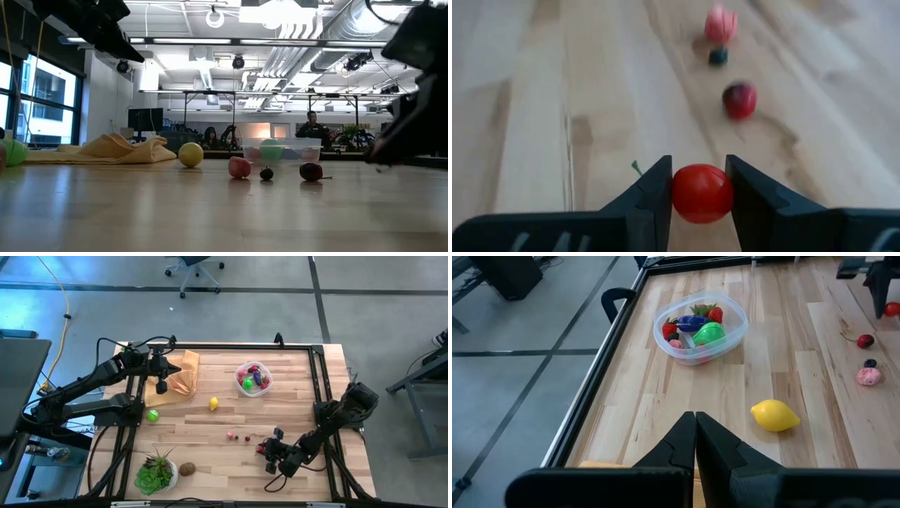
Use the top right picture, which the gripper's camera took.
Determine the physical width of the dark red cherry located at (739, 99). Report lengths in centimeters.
roughly 2.1 cm
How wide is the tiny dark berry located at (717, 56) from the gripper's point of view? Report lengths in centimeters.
roughly 1.4 cm
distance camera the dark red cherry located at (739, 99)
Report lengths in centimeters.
roughly 14.1 cm
